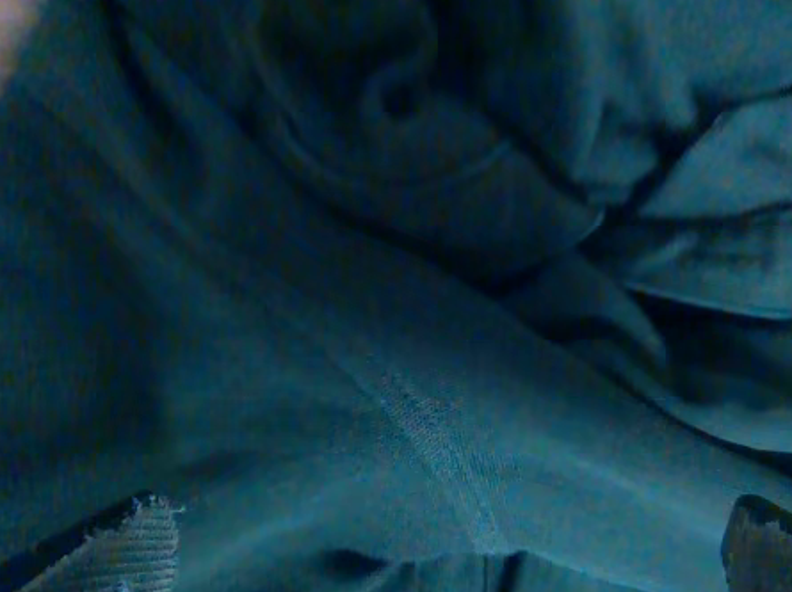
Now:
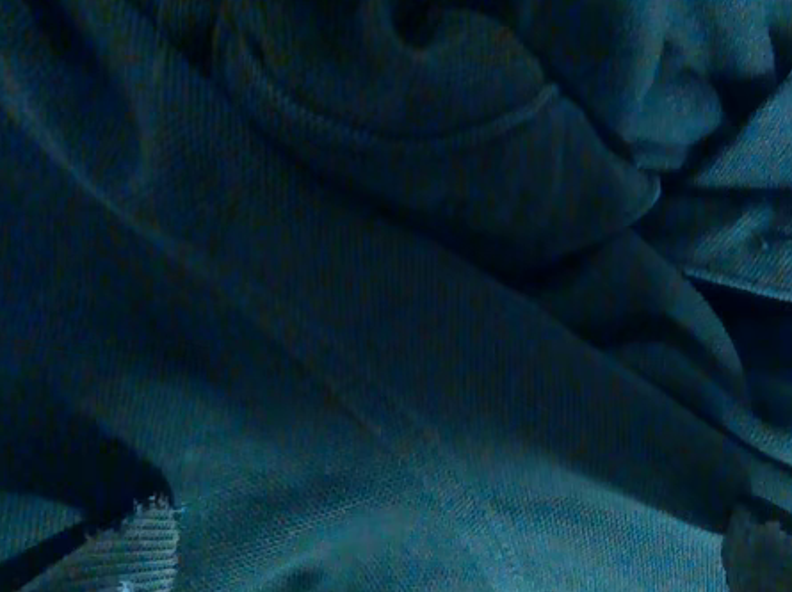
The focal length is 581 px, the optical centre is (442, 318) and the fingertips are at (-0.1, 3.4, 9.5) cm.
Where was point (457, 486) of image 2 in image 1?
[445, 450]
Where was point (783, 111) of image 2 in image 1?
[703, 157]
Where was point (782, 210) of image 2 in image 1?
[704, 235]
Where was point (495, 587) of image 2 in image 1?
[476, 543]
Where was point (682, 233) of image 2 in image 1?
[624, 254]
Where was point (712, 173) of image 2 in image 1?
[649, 206]
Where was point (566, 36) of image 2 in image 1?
[524, 102]
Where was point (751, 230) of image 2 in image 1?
[679, 251]
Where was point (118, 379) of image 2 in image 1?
[176, 367]
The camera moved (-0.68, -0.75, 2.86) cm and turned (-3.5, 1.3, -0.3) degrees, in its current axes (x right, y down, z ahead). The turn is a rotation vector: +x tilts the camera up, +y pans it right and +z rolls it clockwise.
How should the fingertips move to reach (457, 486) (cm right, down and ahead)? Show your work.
Same point in image 1: (445, 450)
Lens distortion: small
Corrected for the turn = (445, 450) rotated by (3.5, -1.3, 0.3) degrees = (431, 413)
Shift in y = 413 − 486 = -73 px
Pixels from centre = 413 − 318 = 95 px
Depth = (focal length × move down − pixels from centre × move ahead) / shift = (581 × (-0.75) − 95 × 2.86) / (-73) = (-435.75 − 271.7) / (-73) = -707.45 / (-73) = 9.7 cm
Right of the camera = (x − centre x) × depth / focal length = (457 − 442) × 9.7 / 581 = 0.3 cm
Down from the camera = (y − centre y) × depth / focal length = (486 − 318) × 9.7 / 581 = 2.8 cm
Offset = (right, down, depth) − fingertips = (0.3, 2.8, 9.7) − (-0.1, 3.4, 9.5) = (0.4, -0.6, 0.2) cm
If I closed now, would that point be between the fingertips? yes
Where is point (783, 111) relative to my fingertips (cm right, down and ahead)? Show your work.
Same point in image 1: (703, 157)
Lens distortion: small
Corrected for the turn = (703, 157) rotated by (3.5, -1.3, 0.3) degrees = (693, 121)
Shift in x = 693 − 783 = -90 px
Pixels from centre = 693 − 442 = 251 px
Depth = (focal length × move right − pixels from centre × move ahead) / shift = (581 × (-0.68) − 251 × 2.86) / (-90) = (-395.08 − 717.86) / (-90) = -1112.94 / (-90) = 12.4 cm
Right of the camera = (x − centre x) × depth / focal length = (783 − 442) × 12.4 / 581 = 7.3 cm
Down from the camera = (y − centre y) × depth / focal length = (111 − 318) × 12.4 / 581 = -4.4 cm
Offset = (right, down, depth) − fingertips = (7.3, -4.4, 12.4) − (-0.1, 3.4, 9.5) = (7.4, -7.8, 2.9) cm
If I closed now, would that point be between the fingertips? no
